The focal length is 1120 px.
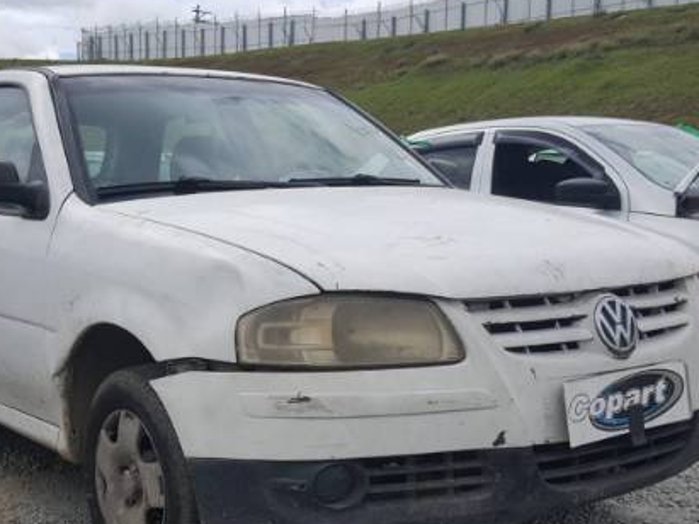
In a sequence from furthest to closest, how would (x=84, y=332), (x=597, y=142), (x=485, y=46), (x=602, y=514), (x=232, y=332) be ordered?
1. (x=485, y=46)
2. (x=597, y=142)
3. (x=602, y=514)
4. (x=84, y=332)
5. (x=232, y=332)

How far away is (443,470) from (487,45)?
171 feet

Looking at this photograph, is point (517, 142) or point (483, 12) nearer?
point (517, 142)

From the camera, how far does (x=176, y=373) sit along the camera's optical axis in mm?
2938

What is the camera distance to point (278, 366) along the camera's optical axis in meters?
2.78

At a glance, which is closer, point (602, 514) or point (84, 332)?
point (84, 332)

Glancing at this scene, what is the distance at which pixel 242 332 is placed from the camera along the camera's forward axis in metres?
2.80

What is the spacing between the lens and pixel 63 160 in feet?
12.5

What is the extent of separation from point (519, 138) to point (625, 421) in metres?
4.16

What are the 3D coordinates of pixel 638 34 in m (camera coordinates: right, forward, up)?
(10.68, 42.33, 8.39)

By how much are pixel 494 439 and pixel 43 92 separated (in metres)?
2.26

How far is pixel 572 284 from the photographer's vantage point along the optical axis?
9.77 feet

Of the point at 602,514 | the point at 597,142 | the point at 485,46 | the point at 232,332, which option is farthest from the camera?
the point at 485,46

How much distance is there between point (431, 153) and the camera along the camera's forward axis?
747 centimetres

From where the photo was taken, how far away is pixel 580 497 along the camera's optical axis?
292cm

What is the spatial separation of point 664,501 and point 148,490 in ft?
6.70

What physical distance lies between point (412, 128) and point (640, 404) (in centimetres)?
3663

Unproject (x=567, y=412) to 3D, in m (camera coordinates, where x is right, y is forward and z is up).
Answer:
(0.55, 2.85, -0.38)

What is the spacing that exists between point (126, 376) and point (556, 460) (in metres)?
1.19

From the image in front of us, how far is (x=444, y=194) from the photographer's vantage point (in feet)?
13.2

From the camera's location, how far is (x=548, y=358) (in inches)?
113

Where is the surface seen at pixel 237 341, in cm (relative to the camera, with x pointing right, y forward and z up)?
(-28, 280, -20)
